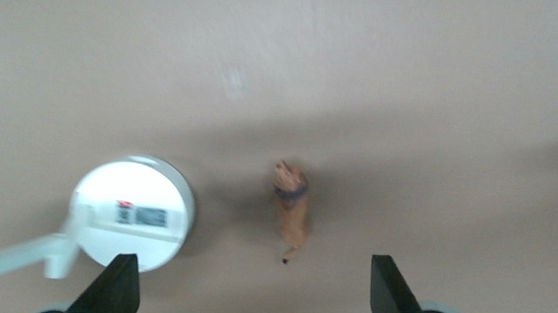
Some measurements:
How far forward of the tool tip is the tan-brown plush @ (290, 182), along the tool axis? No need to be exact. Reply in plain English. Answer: Approx. 21 cm.
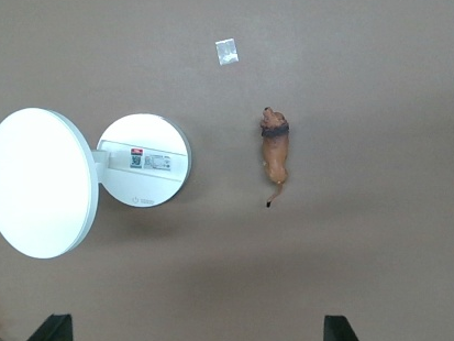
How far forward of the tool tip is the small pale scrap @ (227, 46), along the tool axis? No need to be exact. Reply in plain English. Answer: Approx. 41 cm.
